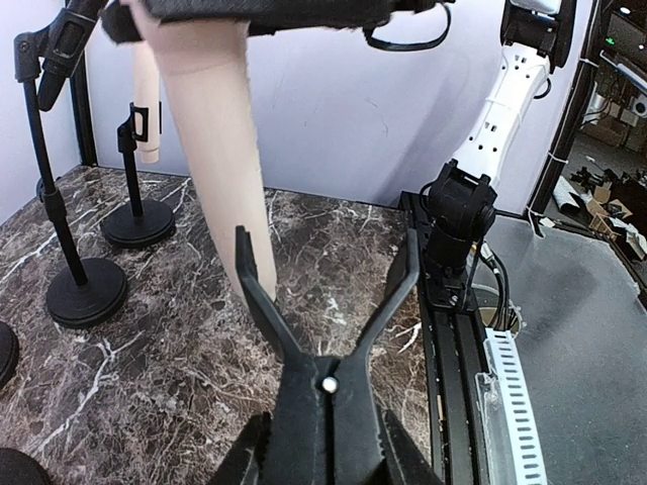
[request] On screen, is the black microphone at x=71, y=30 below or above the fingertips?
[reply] Above
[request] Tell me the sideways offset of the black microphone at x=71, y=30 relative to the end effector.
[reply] Left 20.4 centimeters
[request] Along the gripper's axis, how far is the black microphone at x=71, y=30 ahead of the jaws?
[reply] ~18.7 centimeters
